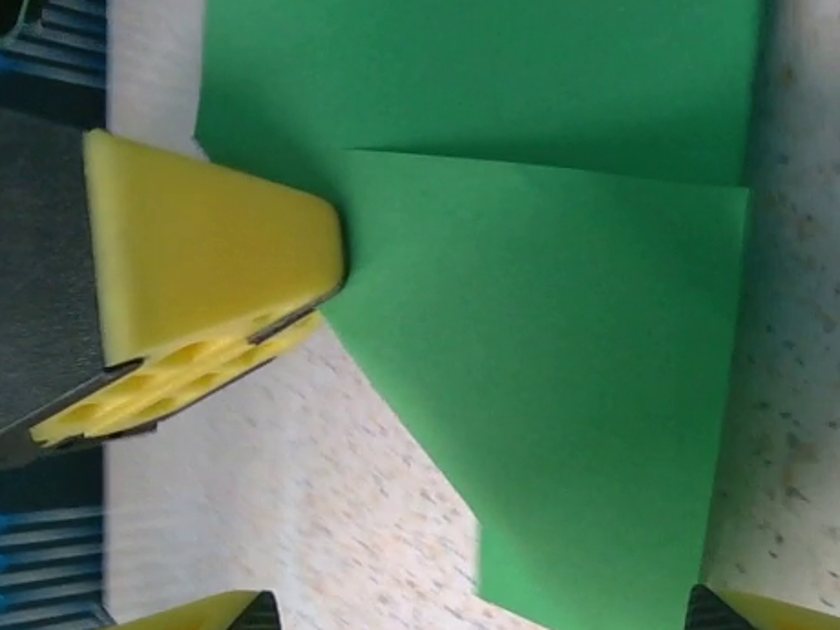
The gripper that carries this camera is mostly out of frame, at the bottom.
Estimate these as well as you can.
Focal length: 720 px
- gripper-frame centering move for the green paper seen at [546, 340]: 0.01 metres to the right and 0.02 metres up.
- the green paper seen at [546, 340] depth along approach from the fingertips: 0.04 metres.
